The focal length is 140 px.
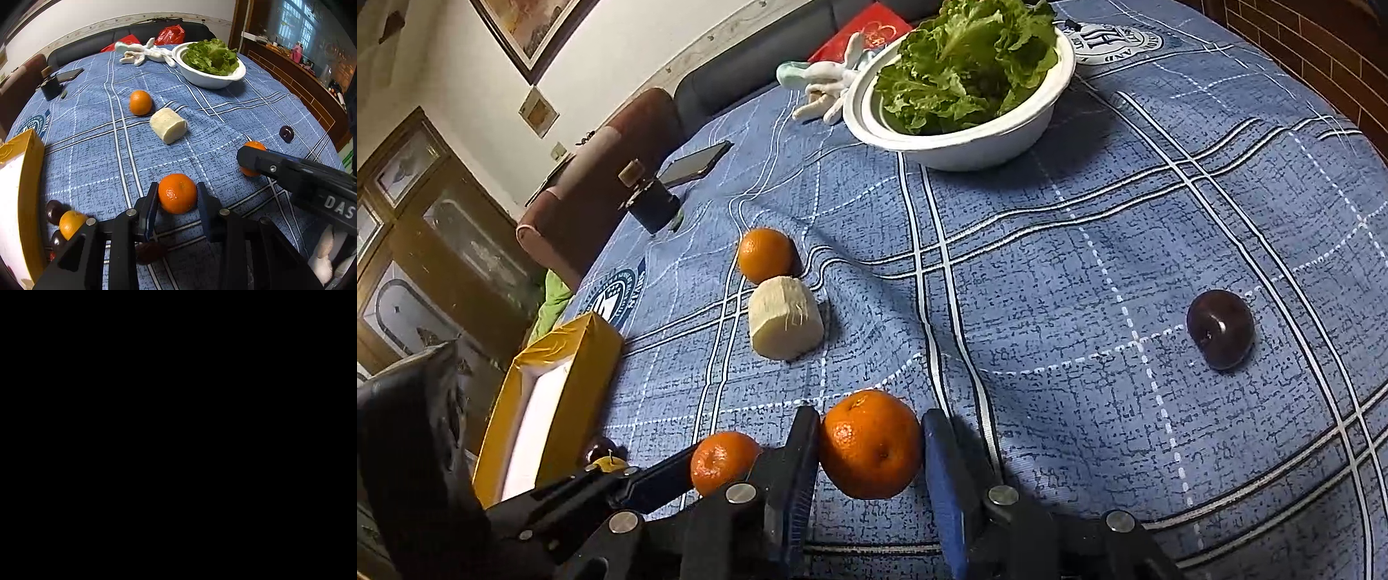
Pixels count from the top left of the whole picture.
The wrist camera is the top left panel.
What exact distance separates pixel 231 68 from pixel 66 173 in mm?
335

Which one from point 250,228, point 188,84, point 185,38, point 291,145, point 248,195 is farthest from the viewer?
point 185,38

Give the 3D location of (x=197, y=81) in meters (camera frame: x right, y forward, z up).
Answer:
(0.034, 0.222, 0.123)

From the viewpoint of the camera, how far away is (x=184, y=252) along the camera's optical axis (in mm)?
97

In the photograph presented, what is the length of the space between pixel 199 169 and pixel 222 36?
1740mm

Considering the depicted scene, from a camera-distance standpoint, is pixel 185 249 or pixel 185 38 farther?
pixel 185 38

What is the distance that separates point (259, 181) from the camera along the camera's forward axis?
13.8 centimetres

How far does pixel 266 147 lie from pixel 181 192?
0.480 feet

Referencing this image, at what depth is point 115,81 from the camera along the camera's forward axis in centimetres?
25.1

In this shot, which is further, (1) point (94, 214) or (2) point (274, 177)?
(1) point (94, 214)

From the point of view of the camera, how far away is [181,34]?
0.659 metres

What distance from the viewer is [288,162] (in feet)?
0.213

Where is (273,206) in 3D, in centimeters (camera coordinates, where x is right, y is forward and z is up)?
(11.1, 12.1, -6.5)

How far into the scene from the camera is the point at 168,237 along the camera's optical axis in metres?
0.105

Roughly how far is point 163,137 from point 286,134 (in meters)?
0.198

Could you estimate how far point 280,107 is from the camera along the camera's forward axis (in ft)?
0.766

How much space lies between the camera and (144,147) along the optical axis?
0.159 meters
